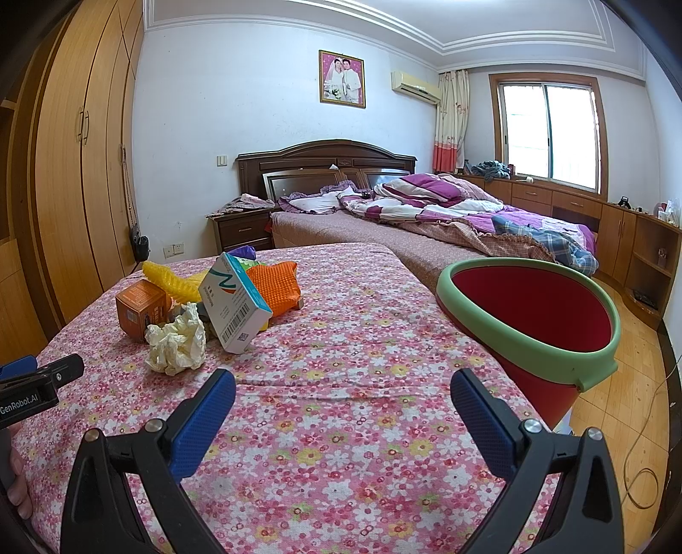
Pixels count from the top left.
Q: Can you see an unmade bed? Return JSON.
A: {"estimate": true}
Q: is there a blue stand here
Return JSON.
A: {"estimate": false}
